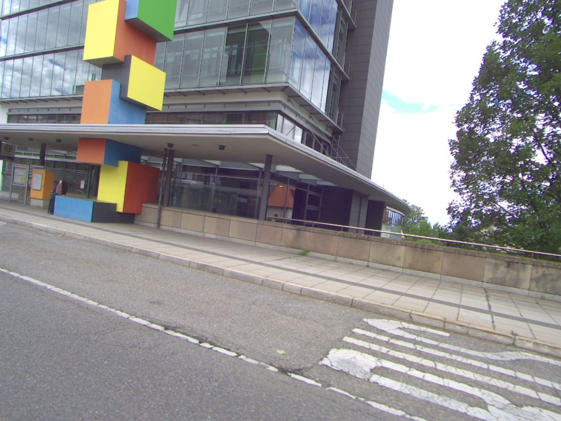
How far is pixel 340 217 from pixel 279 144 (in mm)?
12975

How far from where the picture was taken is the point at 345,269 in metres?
9.41

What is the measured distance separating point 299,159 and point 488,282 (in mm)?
6908

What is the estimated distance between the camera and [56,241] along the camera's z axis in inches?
367

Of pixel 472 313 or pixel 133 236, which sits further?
pixel 133 236

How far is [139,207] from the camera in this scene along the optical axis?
14775mm

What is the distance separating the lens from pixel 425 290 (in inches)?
301

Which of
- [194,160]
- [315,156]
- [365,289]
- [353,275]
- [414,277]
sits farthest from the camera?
[194,160]

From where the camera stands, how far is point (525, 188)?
978cm

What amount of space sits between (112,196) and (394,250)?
11.3m

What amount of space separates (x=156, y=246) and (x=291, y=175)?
1049 cm

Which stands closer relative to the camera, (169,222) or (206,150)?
(206,150)

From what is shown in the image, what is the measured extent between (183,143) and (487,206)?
1036 cm

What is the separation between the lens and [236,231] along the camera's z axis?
12533 mm

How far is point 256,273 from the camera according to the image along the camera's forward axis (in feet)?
23.8

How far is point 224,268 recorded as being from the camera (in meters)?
7.55

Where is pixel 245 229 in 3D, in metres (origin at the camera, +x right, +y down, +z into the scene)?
(-1.25, 0.67, 12.37)

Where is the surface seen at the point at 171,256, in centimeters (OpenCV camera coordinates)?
(-259, 106, 825)

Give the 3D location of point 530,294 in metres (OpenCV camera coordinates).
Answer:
(6.16, 2.00, 8.35)

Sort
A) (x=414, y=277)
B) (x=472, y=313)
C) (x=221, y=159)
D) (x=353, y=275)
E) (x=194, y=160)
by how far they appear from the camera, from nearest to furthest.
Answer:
(x=472, y=313) → (x=353, y=275) → (x=414, y=277) → (x=221, y=159) → (x=194, y=160)

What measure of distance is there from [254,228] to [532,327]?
8431 millimetres

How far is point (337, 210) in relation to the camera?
73.2 ft

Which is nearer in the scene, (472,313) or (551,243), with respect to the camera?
(472,313)
